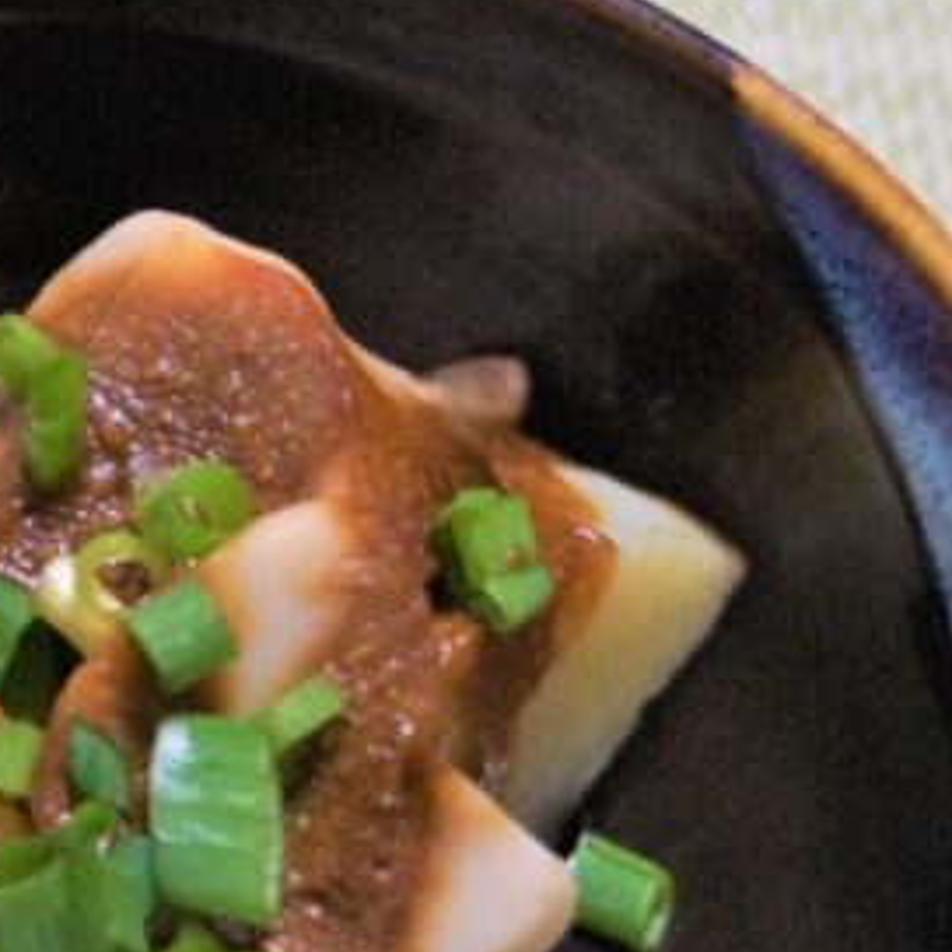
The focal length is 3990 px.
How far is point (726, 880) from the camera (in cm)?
28.1
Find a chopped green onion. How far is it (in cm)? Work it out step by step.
Location: (218, 817)
Edge pixels: (201, 715), (232, 918)
Size in pixels = sqrt((232 - 201)**2 + (918 - 715)**2) = 205 px
Physical size ~ 1.3 cm
Depth = focal length * physical size / size in pixels = 3990 * 1.3 / 205 = 25.3 cm
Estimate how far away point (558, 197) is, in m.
0.285
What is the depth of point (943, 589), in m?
0.264
